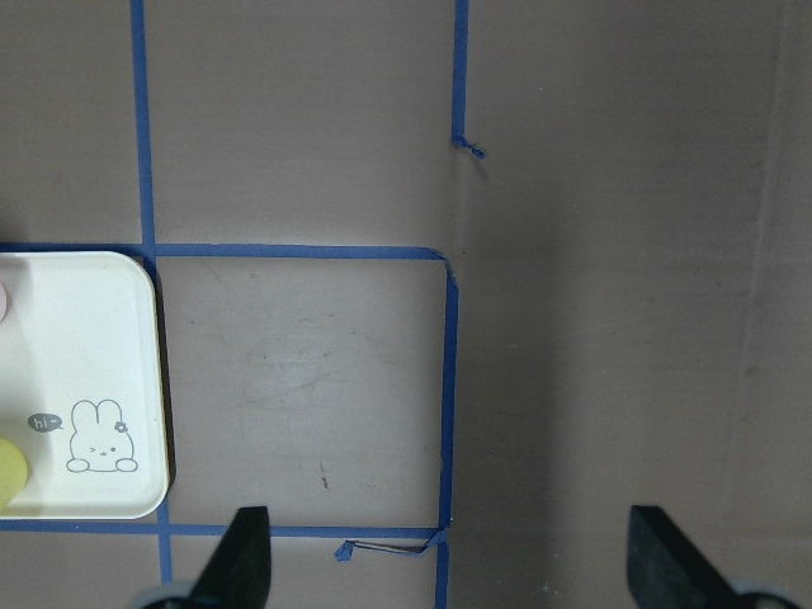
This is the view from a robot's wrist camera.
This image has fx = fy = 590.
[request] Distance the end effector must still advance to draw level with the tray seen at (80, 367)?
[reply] 31.4 cm
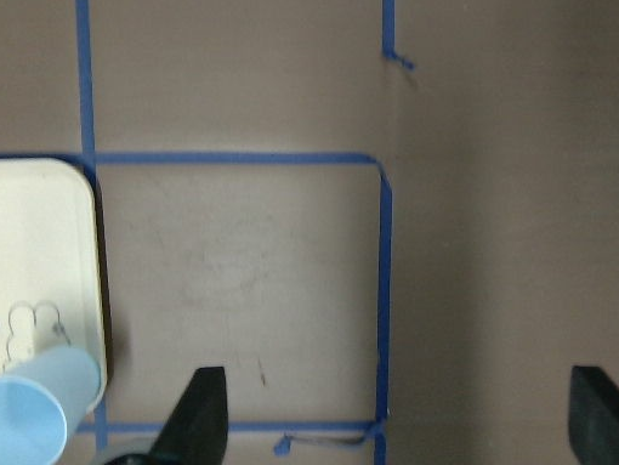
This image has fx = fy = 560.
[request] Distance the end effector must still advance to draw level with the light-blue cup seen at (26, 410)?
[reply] 24.4 cm
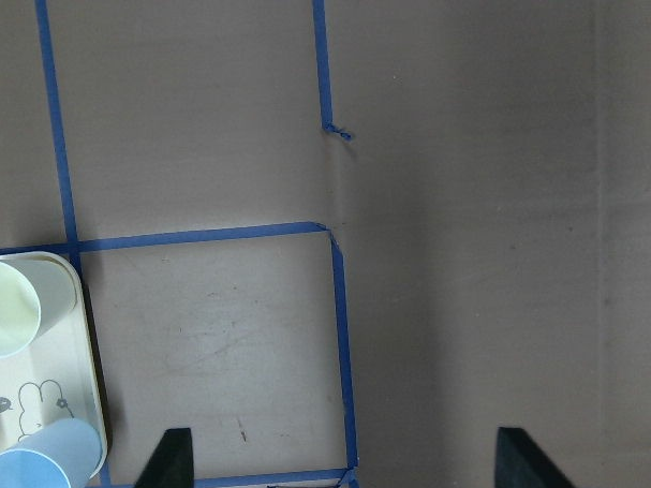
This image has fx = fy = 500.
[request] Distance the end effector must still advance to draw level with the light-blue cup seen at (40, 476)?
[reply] 27.4 cm
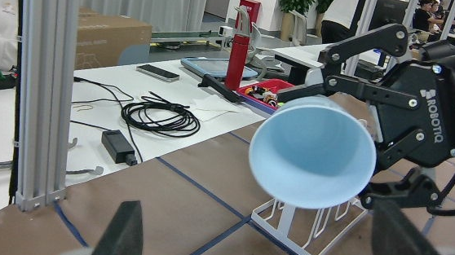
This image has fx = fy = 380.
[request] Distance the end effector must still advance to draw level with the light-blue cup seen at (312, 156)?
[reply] 12.2 cm
